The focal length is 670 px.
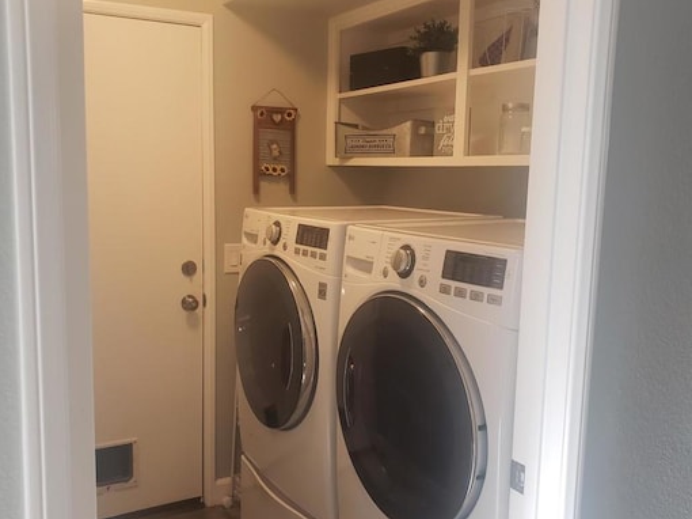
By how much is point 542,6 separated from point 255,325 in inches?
57.1

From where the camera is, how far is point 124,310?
258 centimetres

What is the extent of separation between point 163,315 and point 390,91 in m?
1.25

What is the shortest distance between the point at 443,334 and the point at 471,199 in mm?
1134

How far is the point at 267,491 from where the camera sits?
2.29m

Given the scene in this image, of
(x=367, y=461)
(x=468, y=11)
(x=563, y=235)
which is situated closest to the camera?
(x=563, y=235)

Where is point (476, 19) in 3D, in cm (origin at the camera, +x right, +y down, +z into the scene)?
(44, -80, 226)

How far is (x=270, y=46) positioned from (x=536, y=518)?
6.88ft

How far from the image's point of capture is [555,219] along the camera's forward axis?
1126 mm

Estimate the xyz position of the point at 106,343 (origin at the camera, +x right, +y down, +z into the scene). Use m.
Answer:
(-0.92, 0.32, 2.55)

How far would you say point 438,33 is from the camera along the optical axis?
237cm

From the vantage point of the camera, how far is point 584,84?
1063 mm

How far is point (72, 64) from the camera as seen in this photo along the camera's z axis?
2.53ft

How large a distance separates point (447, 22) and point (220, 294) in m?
1.36

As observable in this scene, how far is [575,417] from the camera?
1.14m

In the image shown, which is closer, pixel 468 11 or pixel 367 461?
pixel 367 461

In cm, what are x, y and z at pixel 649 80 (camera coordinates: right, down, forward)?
(49, -29, 111)

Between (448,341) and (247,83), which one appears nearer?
(448,341)

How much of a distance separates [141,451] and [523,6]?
7.08ft

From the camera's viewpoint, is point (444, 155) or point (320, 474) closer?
point (320, 474)

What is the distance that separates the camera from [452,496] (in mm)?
1471

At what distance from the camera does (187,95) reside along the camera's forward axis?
2.59 m

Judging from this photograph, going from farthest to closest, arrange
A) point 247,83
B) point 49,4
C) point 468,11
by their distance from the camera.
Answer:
point 247,83
point 468,11
point 49,4
